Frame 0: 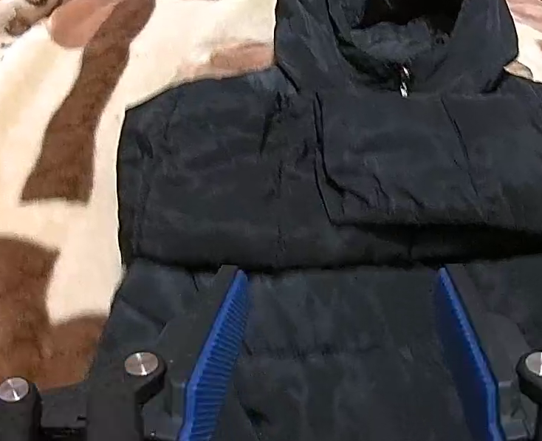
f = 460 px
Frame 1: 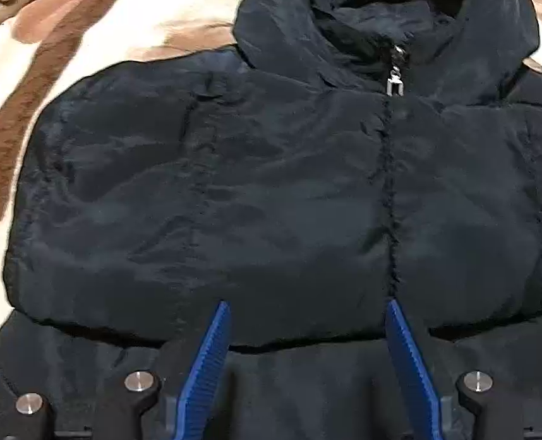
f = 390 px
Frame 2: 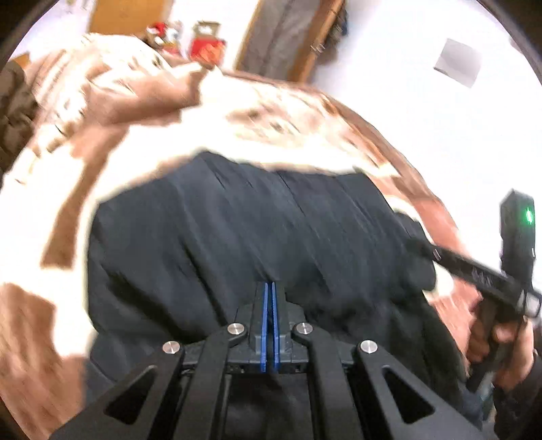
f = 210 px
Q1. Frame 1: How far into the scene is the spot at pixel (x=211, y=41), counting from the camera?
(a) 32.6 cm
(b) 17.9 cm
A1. (a) 32.6 cm

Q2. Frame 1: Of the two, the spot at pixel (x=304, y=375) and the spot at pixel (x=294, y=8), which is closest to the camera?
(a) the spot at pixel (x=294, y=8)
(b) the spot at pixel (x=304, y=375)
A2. (b) the spot at pixel (x=304, y=375)

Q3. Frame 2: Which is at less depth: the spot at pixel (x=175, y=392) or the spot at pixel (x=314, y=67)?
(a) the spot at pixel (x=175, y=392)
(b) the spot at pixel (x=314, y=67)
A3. (a) the spot at pixel (x=175, y=392)

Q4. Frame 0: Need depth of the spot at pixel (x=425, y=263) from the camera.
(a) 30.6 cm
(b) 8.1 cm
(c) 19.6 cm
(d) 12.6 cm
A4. (a) 30.6 cm

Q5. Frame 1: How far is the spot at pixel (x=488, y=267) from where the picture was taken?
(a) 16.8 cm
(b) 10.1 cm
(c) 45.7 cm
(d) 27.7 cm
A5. (a) 16.8 cm

